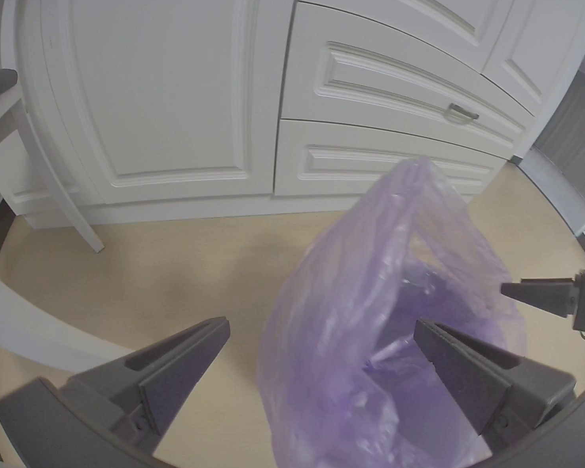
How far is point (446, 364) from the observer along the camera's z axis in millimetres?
58

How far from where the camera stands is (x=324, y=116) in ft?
1.057

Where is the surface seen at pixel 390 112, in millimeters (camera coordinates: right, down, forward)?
(183, -233, 322)

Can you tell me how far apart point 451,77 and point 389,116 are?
0.156 m

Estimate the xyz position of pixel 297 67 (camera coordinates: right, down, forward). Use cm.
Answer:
(0.0, -24.6, 24.9)

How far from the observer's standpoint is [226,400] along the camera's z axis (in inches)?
11.44

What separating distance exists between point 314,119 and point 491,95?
437 millimetres

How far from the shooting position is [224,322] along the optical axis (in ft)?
0.320

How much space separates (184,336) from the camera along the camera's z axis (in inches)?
2.96

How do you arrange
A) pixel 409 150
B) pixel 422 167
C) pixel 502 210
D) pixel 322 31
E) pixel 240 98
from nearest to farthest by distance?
pixel 422 167 < pixel 322 31 < pixel 240 98 < pixel 409 150 < pixel 502 210

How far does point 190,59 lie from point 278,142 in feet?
0.657

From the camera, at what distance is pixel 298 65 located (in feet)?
0.812

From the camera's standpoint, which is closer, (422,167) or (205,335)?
(205,335)

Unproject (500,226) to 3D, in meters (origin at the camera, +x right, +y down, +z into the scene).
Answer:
(0.930, -0.019, 0.637)

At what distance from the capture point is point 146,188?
0.383 metres

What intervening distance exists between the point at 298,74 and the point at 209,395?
1.768 ft

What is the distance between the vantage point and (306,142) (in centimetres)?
36.4

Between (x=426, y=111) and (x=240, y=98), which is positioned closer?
(x=240, y=98)

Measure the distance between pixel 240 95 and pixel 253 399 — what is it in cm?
49.3

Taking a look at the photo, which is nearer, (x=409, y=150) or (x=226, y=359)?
(x=226, y=359)

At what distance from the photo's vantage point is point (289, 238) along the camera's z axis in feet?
1.643

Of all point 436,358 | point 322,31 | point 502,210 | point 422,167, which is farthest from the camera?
point 502,210

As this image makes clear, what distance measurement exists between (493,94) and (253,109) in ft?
1.771
